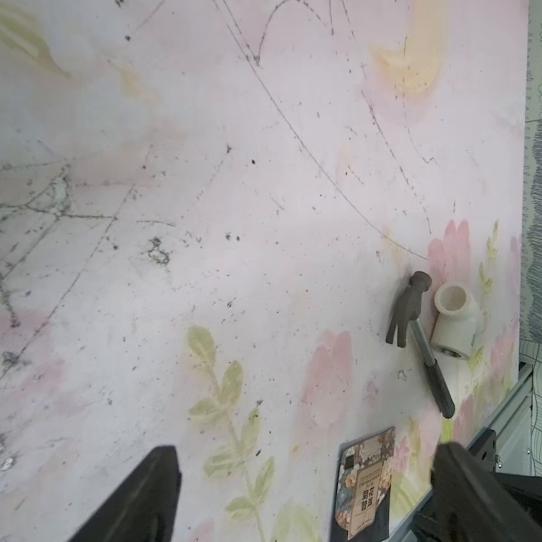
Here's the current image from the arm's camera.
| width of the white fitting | 3.9cm |
